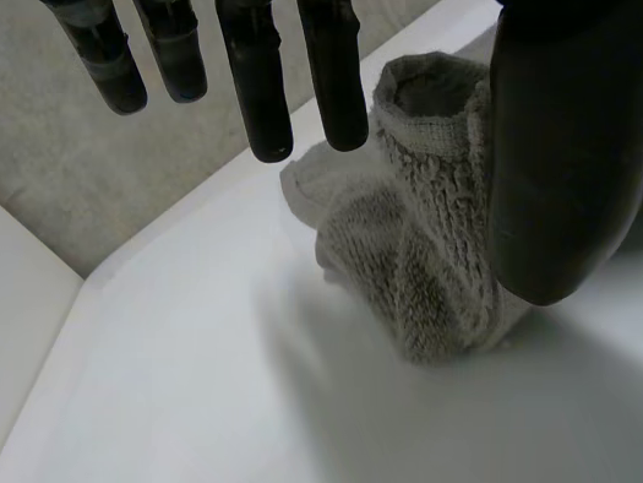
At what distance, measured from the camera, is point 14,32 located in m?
0.562

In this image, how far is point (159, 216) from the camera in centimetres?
67.7

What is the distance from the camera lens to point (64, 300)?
1.939 ft

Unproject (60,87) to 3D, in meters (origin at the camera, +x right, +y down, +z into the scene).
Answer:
(-0.324, -0.191, 0.595)

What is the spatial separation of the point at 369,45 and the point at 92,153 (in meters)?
0.400

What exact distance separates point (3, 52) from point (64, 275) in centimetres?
28.0

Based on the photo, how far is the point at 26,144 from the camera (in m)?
0.607

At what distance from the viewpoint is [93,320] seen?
1.517 ft

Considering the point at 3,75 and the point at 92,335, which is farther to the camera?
the point at 3,75

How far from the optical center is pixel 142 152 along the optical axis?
25.37 inches

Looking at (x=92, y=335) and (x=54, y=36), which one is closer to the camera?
(x=92, y=335)

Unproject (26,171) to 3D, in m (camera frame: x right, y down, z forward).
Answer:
(-0.380, -0.091, 0.618)

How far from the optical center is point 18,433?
0.386 meters

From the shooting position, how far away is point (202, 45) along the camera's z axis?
2.020ft

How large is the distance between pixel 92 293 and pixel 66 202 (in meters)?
0.154

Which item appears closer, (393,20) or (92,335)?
(92,335)

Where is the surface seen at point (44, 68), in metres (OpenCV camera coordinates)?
(-0.338, -0.212, 0.583)

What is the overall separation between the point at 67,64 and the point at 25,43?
1.93 inches

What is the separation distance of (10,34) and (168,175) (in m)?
0.240

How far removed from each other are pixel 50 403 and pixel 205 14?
47.5cm

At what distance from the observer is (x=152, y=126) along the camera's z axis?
0.636m
